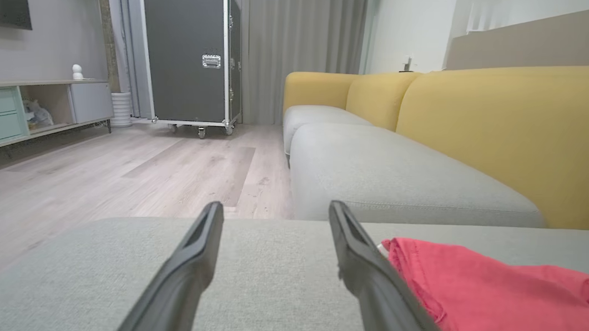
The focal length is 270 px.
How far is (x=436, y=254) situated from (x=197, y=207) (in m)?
1.13

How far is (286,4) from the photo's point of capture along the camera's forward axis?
331.4 cm

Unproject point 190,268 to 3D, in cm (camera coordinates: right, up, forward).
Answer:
(-2.8, -2.7, 6.8)

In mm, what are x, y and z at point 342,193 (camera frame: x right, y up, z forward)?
(110, -65, 641)

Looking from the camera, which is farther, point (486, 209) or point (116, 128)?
point (116, 128)

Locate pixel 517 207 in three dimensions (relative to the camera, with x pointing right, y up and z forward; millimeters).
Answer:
(525, -98, 655)

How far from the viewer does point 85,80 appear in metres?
2.17

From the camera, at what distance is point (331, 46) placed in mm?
3481

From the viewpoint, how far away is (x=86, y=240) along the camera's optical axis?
1.090 feet

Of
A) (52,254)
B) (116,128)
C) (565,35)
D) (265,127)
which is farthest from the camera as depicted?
(265,127)

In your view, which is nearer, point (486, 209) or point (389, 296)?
point (389, 296)

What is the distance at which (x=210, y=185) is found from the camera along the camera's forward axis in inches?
58.62

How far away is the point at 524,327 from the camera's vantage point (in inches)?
7.41

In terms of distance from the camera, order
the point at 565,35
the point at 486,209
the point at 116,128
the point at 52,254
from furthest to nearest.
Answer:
1. the point at 116,128
2. the point at 565,35
3. the point at 486,209
4. the point at 52,254

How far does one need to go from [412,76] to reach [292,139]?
0.79 m

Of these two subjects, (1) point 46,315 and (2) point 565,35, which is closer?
(1) point 46,315

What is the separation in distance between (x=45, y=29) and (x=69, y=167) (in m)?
1.44

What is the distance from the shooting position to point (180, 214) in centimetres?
114.8

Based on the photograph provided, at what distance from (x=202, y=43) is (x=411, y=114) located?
70.42 inches

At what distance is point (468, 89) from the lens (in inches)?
43.08

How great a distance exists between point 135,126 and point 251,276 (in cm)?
317.5

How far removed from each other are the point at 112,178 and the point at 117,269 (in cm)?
146.1

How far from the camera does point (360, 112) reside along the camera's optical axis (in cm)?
226.0
